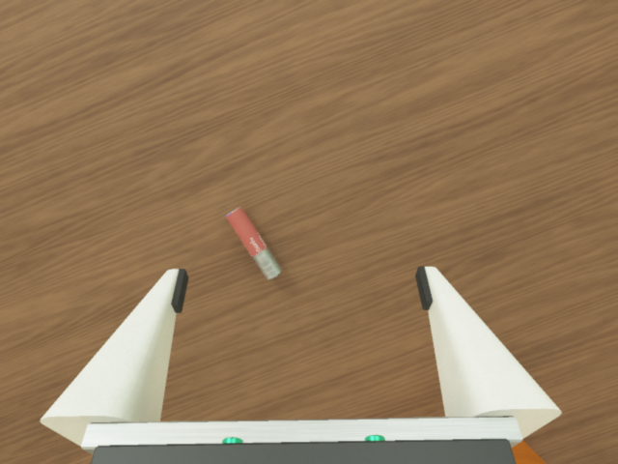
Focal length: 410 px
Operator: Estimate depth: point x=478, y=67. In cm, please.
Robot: Roughly 22.1 cm.
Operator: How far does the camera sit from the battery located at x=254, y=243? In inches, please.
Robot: Roughly 9.0 in.
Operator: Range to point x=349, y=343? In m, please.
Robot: Roughly 0.252 m.
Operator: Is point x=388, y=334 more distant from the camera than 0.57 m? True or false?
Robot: False.
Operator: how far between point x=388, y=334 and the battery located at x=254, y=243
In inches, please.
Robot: Roughly 4.0 in.
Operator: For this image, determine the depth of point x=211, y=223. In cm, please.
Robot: Roughly 23.7 cm.
